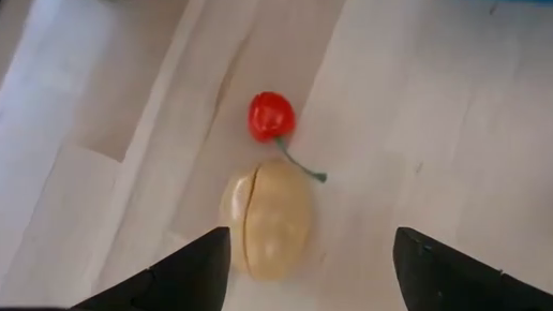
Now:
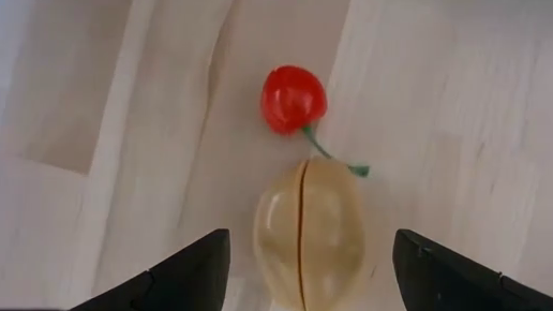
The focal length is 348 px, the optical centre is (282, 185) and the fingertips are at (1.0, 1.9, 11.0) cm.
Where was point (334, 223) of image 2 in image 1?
[277, 206]
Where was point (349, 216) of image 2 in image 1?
[292, 203]
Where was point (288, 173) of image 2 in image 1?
[251, 166]
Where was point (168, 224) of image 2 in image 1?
[171, 205]
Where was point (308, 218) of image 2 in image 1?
[255, 199]
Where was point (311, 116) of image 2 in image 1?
[281, 130]
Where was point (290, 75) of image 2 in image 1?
[268, 98]
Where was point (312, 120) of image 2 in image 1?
[283, 133]
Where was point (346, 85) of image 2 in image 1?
[319, 107]
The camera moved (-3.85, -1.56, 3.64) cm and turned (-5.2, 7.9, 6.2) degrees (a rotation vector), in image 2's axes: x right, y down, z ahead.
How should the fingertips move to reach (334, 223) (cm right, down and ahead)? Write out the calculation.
In image 1: (277, 206)
Lens distortion: small
With the camera's turn undone = (277, 206) rotated by (5.2, -7.9, -6.2) degrees = (229, 177)
Shift in x = 229 - 334 = -105 px
Pixels from centre = 229 - 282 = -53 px
Depth = (focal length · move right - pixels from centre · move ahead) / shift = (348 · (-3.85) - (-53) · 3.64) / (-105) = (-1339.8 - (-192.92)) / (-105) = -1146.88 / (-105) = 10.9 cm
Right of the camera = (x - centre x) · depth / focal length = (334 - 282) · 10.9 / 348 = 1.6 cm
Down from the camera = (y - centre y) · depth / focal length = (223 - 185) · 10.9 / 348 = 1.2 cm
From the fingertips = (right, down, depth) - fingertips = (1.6, 1.2, 10.9) - (1.0, 1.9, 11.0) = (0.6, -0.7, -0.1) cm
Is that point where the fingertips would close? yes
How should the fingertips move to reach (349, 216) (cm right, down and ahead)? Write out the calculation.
In image 1: (292, 203)
Lens distortion: small
With the camera's turn undone = (292, 203) rotated by (5.2, -7.9, -6.2) degrees = (244, 173)
Shift in x = 244 - 349 = -105 px
Pixels from centre = 244 - 282 = -38 px
Depth = (focal length · move right - pixels from centre · move ahead) / shift = (348 · (-3.85) - (-38) · 3.64) / (-105) = (-1339.8 - (-138.32)) / (-105) = -1201.48 / (-105) = 11.4 cm
Right of the camera = (x - centre x) · depth / focal length = (349 - 282) · 11.4 / 348 = 2.2 cm
Down from the camera = (y - centre y) · depth / focal length = (216 - 185) · 11.4 / 348 = 1.0 cm
From the fingertips = (right, down, depth) - fingertips = (2.2, 1.0, 11.4) - (1.0, 1.9, 11.0) = (1.2, -0.9, 0.4) cm
Is that point where the fingertips would close? maybe
